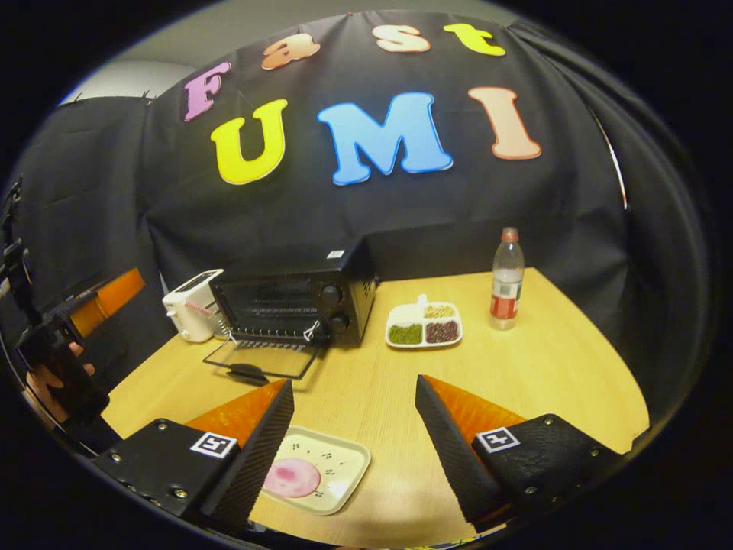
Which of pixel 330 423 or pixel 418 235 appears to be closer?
pixel 330 423

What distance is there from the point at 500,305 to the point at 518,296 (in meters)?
0.04

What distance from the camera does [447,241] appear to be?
63.9cm

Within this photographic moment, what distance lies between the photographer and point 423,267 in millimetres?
685

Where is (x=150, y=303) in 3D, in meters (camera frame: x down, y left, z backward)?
(0.149, 1.027, -0.822)

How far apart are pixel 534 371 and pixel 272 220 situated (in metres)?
0.79

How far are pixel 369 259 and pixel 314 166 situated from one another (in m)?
0.34

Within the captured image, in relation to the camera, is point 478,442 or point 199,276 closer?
point 478,442

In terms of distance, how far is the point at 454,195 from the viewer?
22.97 inches

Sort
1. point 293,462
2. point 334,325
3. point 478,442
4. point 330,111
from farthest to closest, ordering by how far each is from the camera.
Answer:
point 330,111
point 334,325
point 293,462
point 478,442

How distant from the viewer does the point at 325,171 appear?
62.1cm

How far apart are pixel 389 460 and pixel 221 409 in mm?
239

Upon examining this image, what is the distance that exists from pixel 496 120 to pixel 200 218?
41.35 inches

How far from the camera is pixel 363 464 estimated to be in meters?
0.21

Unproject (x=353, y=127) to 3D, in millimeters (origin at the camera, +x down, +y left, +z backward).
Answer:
(-455, 27, -551)

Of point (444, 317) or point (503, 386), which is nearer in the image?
point (503, 386)

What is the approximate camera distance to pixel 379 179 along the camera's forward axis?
60.4 centimetres

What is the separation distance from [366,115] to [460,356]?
2.247ft

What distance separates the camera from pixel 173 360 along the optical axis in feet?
1.53

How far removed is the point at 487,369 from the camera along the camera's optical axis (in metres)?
0.34

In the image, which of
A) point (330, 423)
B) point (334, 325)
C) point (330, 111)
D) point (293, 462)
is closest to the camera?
point (293, 462)

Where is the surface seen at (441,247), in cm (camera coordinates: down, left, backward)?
(-8.5, -20.8, -64.9)

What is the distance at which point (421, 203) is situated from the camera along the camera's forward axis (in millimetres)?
610
